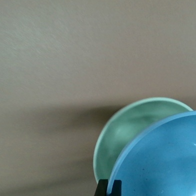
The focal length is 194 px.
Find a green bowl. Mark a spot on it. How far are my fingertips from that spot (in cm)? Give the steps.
Where the fingertips would meet: at (109, 192), depth ~ 16.4 cm
Green bowl: at (125, 131), depth ~ 23.7 cm
Forward = object depth - fingertip depth = 23.7 - 16.4 = 7.3 cm
Right of the fingertips ~ 1.5 cm
Down from the fingertips ~ -4.6 cm
Straight-line distance = sqrt(forward**2 + right**2 + down**2) = sqrt(7.3**2 + 1.5**2 + (-4.6)**2) = 8.8 cm
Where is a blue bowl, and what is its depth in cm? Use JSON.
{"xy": [195, 171], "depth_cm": 17.3}
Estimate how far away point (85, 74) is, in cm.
23.4
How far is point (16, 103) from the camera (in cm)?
22.2
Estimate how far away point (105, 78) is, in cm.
24.0
